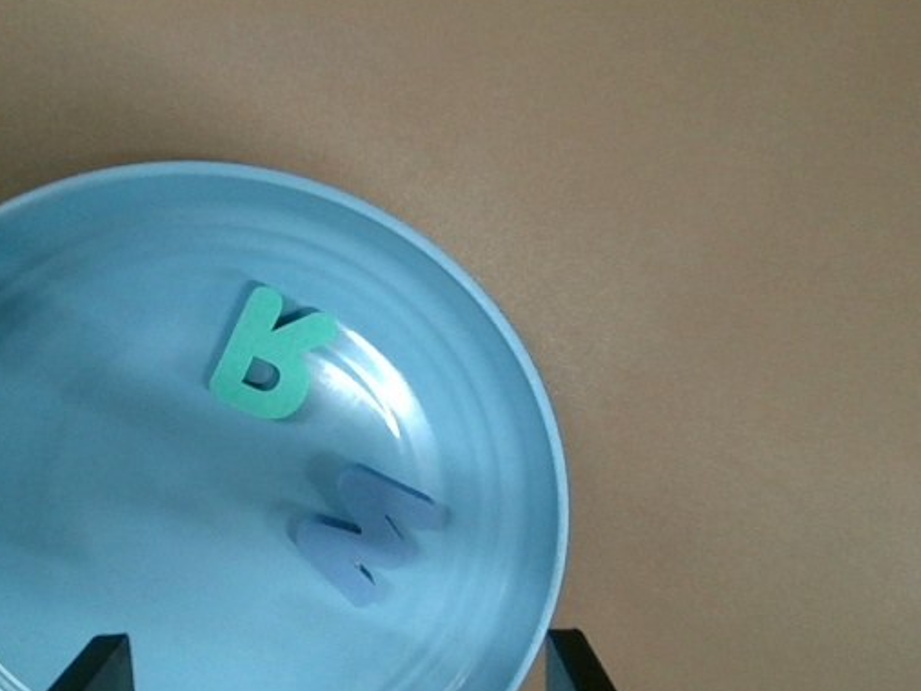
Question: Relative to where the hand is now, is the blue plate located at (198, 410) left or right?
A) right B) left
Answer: B) left

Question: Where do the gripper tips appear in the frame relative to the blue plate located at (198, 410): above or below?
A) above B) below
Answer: B) below

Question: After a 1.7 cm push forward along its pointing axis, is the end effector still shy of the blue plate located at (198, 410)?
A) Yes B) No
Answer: A) Yes

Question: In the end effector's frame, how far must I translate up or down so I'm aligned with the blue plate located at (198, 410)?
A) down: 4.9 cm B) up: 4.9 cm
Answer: B) up: 4.9 cm

